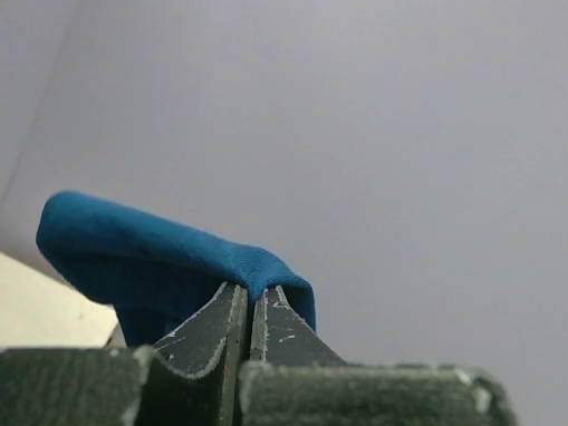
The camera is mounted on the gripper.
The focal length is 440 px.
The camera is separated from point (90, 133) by 68.6 cm.
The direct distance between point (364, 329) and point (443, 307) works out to 15.0 cm.
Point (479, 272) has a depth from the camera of 76.6 cm.
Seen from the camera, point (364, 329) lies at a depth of 82.3 cm.
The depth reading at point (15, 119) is 62.2 cm.
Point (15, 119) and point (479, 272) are 78.2 cm apart.
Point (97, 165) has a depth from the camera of 70.7 cm.
